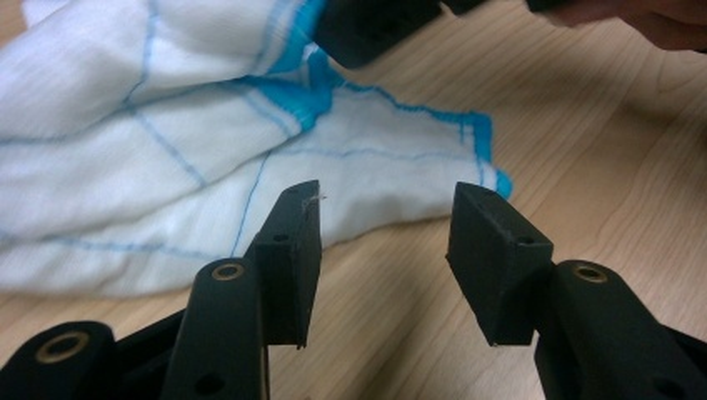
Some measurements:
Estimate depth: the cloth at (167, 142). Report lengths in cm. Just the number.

11.2

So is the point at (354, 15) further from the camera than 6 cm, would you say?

Yes

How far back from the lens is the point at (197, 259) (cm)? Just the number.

11.2

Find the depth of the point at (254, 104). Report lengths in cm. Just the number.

12.7

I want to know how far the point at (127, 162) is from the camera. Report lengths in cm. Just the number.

10.6

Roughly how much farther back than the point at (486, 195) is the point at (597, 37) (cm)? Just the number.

10.2

